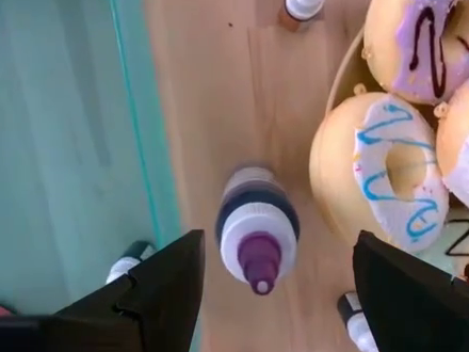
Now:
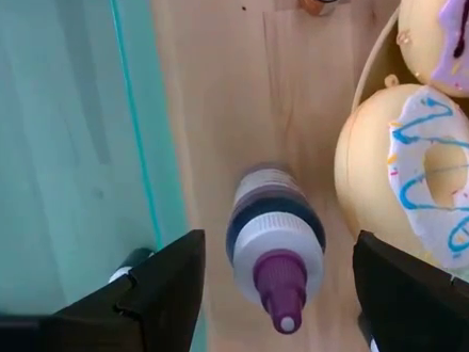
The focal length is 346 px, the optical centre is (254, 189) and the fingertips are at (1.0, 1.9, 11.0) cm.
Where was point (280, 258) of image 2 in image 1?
[259, 238]
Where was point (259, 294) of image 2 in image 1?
[242, 269]
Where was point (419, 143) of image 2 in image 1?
[381, 143]
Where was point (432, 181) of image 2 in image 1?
[394, 177]
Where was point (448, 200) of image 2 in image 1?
[408, 192]
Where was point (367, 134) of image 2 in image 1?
[336, 136]
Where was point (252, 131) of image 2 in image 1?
[238, 134]
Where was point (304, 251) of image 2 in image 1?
[280, 232]
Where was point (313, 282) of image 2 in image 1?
[287, 258]
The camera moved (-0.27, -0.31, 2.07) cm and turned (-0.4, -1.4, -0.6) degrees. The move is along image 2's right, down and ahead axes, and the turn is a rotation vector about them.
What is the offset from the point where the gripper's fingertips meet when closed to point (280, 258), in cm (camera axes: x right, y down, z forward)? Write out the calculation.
Match in image 1: (259, 238)
Lens distortion: small
Without the rotation = (259, 238) rotated by (0.4, 1.4, 0.6) degrees = (267, 236)
Shift in y = 236 - 258 = -22 px
Pixels from centre = 236 - 189 = 47 px
Depth = (focal length · move down - pixels from centre · move ahead) / shift = (346 · (-0.31) - 47 · 2.07) / (-22) = (-107.26 - 97.29) / (-22) = -204.55 / (-22) = 9.3 cm
Right of the camera = (x - centre x) · depth / focal length = (280 - 254) · 9.3 / 346 = 0.7 cm
Down from the camera = (y - centre y) · depth / focal length = (258 - 189) · 9.3 / 346 = 1.9 cm
Offset = (right, down, depth) - fingertips = (0.7, 1.9, 9.3) - (1.0, 1.9, 11.0) = (-0.3, 0.0, -1.7) cm
Between the fingers? yes
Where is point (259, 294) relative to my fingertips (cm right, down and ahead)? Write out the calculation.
Match in image 1: (242, 269)
Lens distortion: small
Without the rotation = (242, 269) rotated by (0.4, 1.4, 0.6) degrees = (250, 266)
Shift in y = 266 - 294 = -28 px
Pixels from centre = 266 - 189 = 77 px
Depth = (focal length · move down - pixels from centre · move ahead) / shift = (346 · (-0.31) - 77 · 2.07) / (-28) = (-107.26 - 159.39) / (-28) = -266.65 / (-28) = 9.5 cm
Right of the camera = (x - centre x) · depth / focal length = (259 - 254) · 9.5 / 346 = 0.1 cm
Down from the camera = (y - centre y) · depth / focal length = (294 - 189) · 9.5 / 346 = 2.9 cm
Offset = (right, down, depth) - fingertips = (0.1, 2.9, 9.5) - (1.0, 1.9, 11.0) = (-0.9, 1.0, -1.5) cm
Between the fingers? yes
